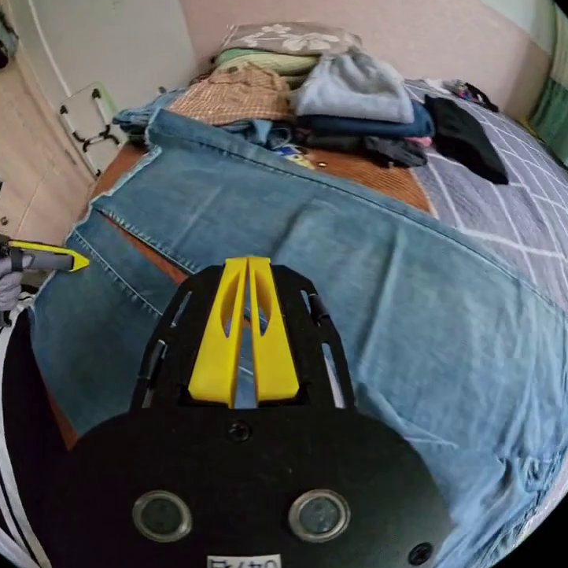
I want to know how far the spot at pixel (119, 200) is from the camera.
approximately 35.0 cm
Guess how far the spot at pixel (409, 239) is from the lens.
approximately 30.1 cm
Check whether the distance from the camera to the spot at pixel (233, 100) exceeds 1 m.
no
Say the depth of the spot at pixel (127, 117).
approximately 35.8 cm
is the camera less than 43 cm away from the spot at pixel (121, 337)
yes
